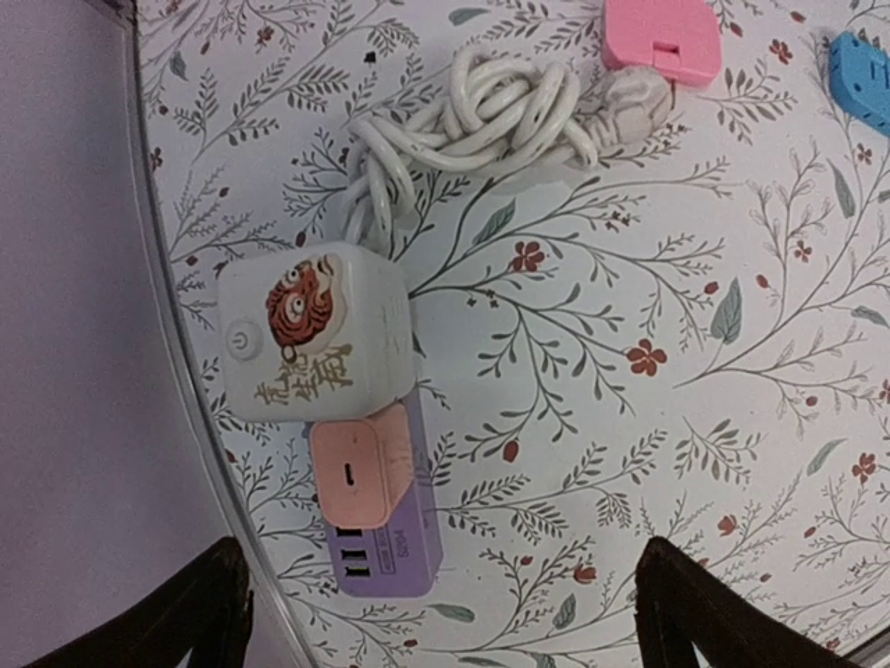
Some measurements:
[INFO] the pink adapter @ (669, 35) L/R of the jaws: right
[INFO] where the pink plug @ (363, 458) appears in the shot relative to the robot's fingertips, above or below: above
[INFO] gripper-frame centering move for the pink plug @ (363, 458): left by 2.8 centimeters, down by 2.2 centimeters
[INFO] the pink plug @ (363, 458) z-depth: 16.0 centimeters
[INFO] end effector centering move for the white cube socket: left by 3.9 centimeters, up by 2.9 centimeters
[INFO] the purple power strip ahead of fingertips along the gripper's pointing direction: 7.5 centimeters
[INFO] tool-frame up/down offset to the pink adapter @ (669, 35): up by 14.2 centimeters
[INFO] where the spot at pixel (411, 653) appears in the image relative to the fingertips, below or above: below
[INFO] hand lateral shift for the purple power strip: left by 2.3 centimeters
